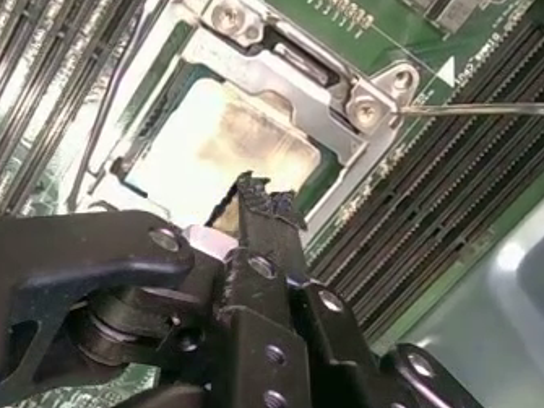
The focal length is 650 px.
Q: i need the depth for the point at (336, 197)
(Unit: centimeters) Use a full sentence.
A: The depth of the point at (336, 197) is 20.1 centimeters.
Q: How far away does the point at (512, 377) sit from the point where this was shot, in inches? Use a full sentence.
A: Seen from the camera, the point at (512, 377) lies at a depth of 7.3 inches.
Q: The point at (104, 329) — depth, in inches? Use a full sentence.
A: The point at (104, 329) is at a depth of 4.0 inches.
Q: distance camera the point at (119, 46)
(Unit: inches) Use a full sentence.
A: The estimated depth of the point at (119, 46) from the camera is 6.9 inches.
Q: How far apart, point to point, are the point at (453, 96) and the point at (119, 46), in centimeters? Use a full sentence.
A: Going straight from the point at (453, 96) to the point at (119, 46) covers 9.5 centimeters.
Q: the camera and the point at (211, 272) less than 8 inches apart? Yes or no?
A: yes
